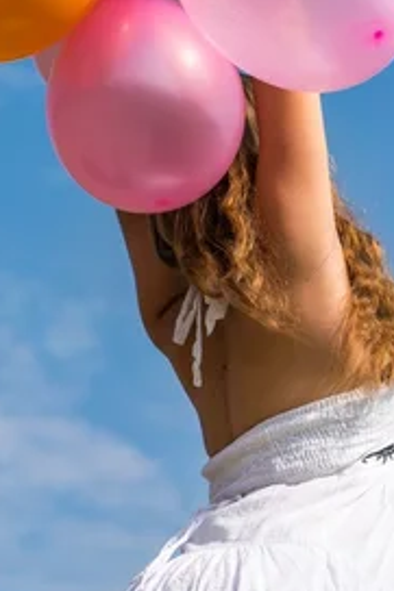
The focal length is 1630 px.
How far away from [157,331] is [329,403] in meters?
0.46

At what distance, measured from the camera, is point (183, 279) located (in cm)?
287

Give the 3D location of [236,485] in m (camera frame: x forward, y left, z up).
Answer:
(2.59, -0.06, -0.30)

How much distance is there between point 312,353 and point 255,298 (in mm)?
130

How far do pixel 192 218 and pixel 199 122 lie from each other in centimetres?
29

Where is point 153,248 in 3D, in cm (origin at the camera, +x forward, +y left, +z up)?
(293, 8, 8)

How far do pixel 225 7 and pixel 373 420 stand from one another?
0.70 m

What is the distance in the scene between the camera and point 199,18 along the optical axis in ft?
7.97

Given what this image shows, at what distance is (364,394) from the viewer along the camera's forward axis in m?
2.59

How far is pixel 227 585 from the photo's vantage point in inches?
93.6

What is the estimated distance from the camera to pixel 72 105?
2.46 m

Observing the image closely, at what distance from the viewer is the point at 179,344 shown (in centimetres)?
280

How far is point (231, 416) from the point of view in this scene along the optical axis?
8.76 ft

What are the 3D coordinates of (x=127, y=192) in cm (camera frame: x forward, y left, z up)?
(247, 11, 16)

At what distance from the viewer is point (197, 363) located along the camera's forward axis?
2709mm

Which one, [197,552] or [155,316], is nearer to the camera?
[197,552]

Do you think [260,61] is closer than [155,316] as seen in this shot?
Yes

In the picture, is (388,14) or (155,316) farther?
(155,316)

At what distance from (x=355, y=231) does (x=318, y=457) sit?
44cm

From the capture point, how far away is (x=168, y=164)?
2.43 metres

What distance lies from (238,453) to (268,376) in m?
0.13
